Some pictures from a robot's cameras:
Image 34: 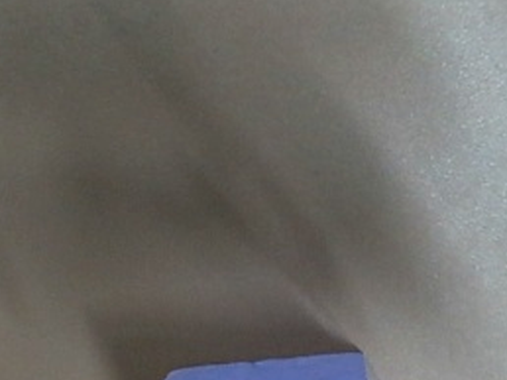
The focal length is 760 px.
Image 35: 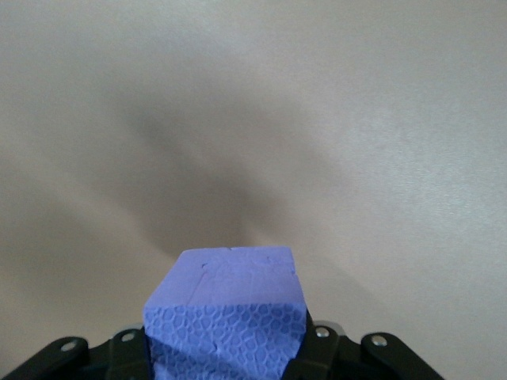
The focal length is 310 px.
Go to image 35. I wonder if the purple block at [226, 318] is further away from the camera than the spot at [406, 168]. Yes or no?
No.
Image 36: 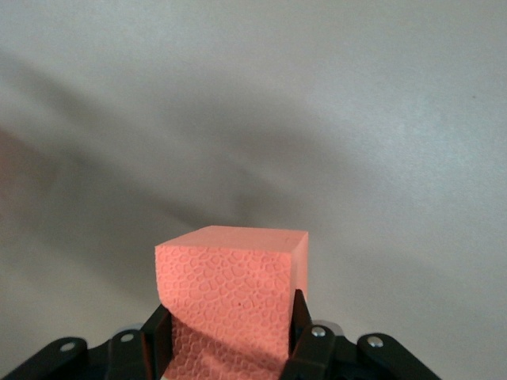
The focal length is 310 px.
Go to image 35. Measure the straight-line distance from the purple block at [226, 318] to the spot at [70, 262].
About 23.0 centimeters.
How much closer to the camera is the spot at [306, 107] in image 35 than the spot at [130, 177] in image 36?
12.3 centimeters.
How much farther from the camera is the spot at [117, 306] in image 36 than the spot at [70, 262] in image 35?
10.4 centimeters.
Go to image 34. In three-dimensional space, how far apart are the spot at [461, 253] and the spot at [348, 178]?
About 3.7 centimeters.
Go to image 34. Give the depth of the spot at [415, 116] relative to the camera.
About 20.1 centimeters.
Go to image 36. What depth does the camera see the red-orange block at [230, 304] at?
About 12.1 centimeters.
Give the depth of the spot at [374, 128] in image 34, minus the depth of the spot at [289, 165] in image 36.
-9.0 centimeters.
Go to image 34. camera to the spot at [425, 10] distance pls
About 19.6 centimeters.
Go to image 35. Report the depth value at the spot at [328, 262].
About 23.4 centimeters.
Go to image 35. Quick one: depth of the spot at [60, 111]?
About 24.6 centimeters.
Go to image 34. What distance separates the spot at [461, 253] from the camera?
About 20.7 centimeters.
